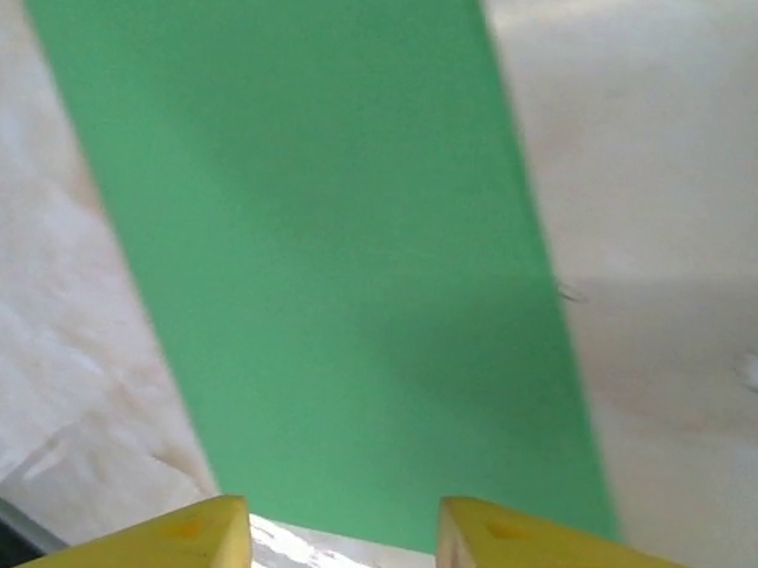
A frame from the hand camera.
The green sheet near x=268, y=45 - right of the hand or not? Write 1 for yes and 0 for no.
0
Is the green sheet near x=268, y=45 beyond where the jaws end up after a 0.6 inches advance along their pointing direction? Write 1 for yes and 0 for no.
1
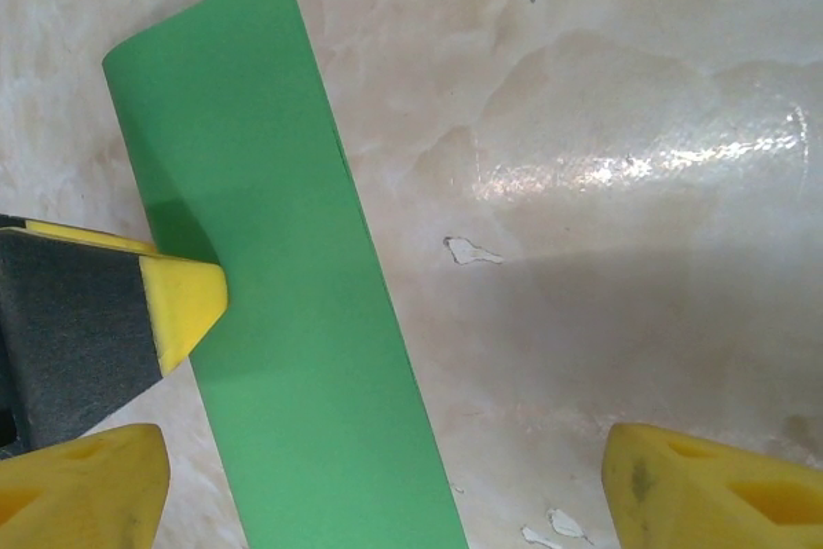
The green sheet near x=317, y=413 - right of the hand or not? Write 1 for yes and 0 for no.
0
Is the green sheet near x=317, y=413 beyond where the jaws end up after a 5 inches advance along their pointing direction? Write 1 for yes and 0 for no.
0
